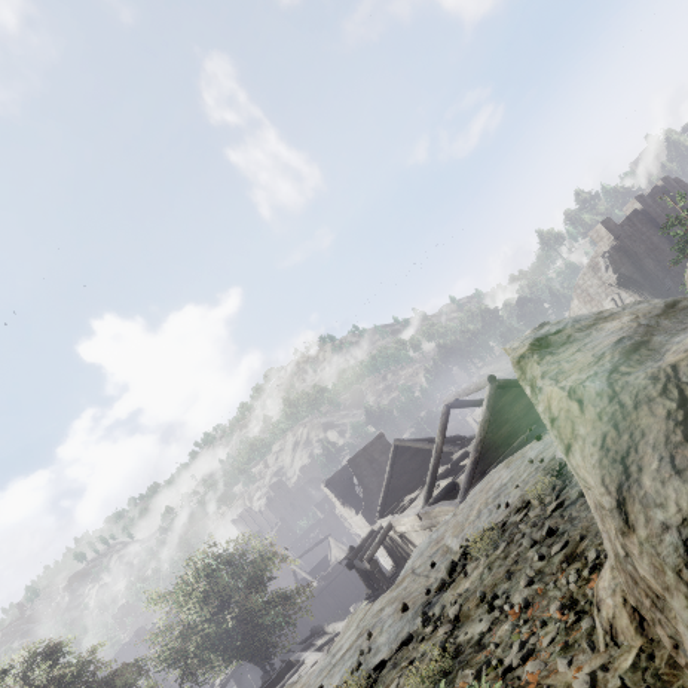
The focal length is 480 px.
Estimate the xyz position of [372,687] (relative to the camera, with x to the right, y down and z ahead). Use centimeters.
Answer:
(25, 298, 386)

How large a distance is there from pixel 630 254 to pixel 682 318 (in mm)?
35727

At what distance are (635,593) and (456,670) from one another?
182cm

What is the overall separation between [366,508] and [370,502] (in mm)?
611

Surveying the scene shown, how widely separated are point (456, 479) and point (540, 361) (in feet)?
68.1

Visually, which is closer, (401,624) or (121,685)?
(401,624)

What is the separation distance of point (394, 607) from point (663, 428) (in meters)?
5.21

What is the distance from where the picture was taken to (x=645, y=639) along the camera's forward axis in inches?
75.0

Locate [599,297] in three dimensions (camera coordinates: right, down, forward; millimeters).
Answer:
(20242, -3516, 35888)

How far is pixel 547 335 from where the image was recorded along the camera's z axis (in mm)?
2334

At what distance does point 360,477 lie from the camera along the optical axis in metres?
39.3

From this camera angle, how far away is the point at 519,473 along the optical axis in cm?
599

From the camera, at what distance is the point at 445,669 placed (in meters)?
3.04

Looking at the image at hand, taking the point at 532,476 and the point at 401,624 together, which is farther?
the point at 532,476

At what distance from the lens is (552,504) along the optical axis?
12.8 ft

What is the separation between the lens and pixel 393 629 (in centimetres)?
499

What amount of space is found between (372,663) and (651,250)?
37.8m

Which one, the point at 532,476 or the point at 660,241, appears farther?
the point at 660,241

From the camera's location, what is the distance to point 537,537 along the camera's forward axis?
149 inches

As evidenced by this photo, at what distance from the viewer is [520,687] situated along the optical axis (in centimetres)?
228

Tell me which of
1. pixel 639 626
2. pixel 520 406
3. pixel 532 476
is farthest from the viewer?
pixel 520 406

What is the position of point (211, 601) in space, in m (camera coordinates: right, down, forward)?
(-8.00, 15.95, 29.01)

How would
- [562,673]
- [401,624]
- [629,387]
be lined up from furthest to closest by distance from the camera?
[401,624]
[562,673]
[629,387]
